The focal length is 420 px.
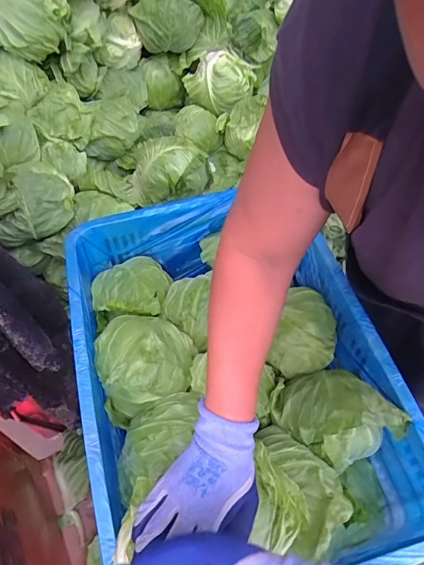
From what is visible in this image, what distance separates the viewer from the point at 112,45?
1039mm

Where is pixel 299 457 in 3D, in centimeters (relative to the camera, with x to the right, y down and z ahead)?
(11.5, 23.1, 55.1)

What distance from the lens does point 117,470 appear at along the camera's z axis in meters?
0.588

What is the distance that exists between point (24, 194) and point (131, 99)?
1.615 ft

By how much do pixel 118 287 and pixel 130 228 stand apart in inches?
4.23

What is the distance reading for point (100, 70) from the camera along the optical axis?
1.086 metres

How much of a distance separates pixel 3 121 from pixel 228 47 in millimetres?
646

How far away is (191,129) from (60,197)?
1.435 ft

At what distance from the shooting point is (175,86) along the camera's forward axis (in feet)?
4.017

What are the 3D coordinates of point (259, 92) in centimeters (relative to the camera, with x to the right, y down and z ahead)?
(12.3, -49.6, 109.5)

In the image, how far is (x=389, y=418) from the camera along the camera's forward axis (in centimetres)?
54.2

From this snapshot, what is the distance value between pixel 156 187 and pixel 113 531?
0.705m

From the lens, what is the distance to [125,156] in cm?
109.7

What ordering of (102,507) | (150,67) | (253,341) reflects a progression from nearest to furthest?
1. (253,341)
2. (102,507)
3. (150,67)

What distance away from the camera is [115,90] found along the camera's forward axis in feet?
3.705

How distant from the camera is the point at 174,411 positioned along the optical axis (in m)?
0.585

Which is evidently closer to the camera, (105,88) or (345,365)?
(345,365)

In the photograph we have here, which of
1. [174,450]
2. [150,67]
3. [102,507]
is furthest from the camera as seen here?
[150,67]

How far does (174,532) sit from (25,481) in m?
0.844

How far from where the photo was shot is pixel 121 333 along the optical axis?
25.22 inches

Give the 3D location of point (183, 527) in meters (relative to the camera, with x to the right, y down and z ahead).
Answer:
(-0.028, 0.237, 0.406)

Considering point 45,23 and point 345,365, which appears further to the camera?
point 45,23

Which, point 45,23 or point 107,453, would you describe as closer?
point 107,453
